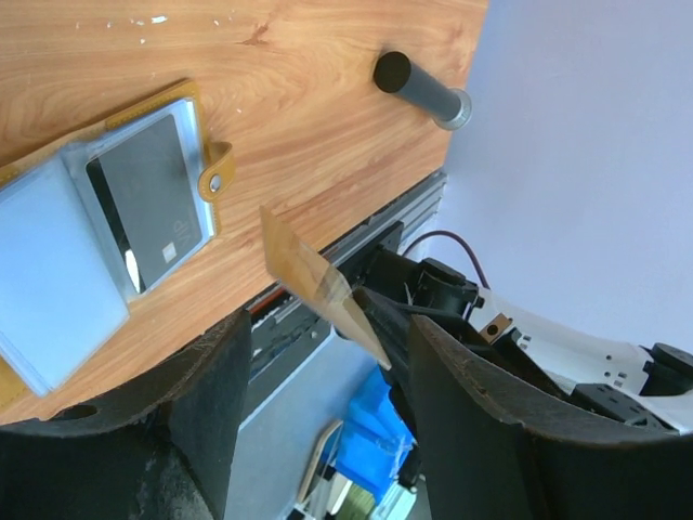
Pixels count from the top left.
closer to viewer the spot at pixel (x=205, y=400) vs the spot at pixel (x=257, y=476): The spot at pixel (x=205, y=400)
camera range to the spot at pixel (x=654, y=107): 65 centimeters
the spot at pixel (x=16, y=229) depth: 18 centimeters
